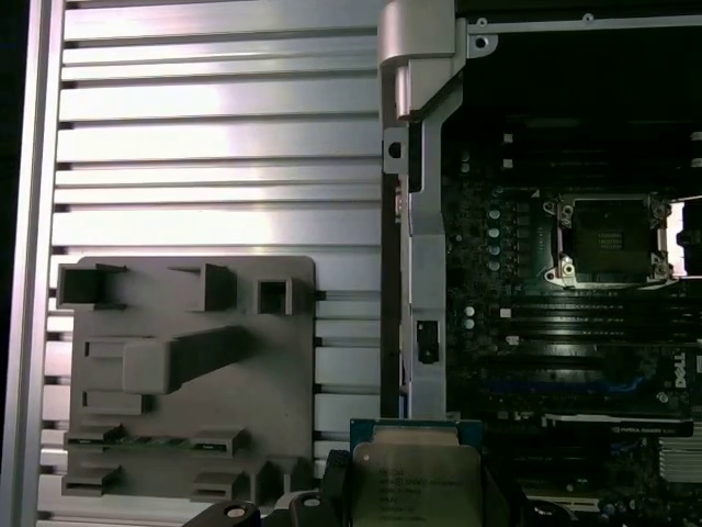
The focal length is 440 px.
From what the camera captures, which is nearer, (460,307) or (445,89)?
(445,89)

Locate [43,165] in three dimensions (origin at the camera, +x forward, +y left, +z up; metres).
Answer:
(0.405, 0.291, 0.098)

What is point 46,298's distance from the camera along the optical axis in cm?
39.6

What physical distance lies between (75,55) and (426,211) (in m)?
0.400

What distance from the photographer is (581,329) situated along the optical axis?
333mm

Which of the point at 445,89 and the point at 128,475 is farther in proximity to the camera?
the point at 128,475

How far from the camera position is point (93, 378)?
377 millimetres

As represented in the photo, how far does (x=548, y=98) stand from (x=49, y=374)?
0.470m

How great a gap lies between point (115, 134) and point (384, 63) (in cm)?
30.0

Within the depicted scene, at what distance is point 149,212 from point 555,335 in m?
0.361

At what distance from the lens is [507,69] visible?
0.243m

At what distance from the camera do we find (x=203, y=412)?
14.51 inches

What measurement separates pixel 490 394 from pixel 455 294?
8.1 centimetres

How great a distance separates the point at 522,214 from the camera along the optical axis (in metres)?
0.340

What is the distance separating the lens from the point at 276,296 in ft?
1.176

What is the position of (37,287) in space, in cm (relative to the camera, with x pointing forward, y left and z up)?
(39.6, 29.0, -1.7)

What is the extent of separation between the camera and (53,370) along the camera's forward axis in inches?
15.33

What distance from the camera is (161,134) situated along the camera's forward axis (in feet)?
1.300

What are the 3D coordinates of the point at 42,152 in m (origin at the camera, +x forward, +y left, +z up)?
(0.406, 0.293, 0.110)

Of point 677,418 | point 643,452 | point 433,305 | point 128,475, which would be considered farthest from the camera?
point 128,475

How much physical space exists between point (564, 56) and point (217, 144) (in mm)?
285

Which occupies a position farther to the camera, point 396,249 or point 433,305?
point 396,249

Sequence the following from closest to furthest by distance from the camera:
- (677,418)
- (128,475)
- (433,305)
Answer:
(433,305) < (677,418) < (128,475)
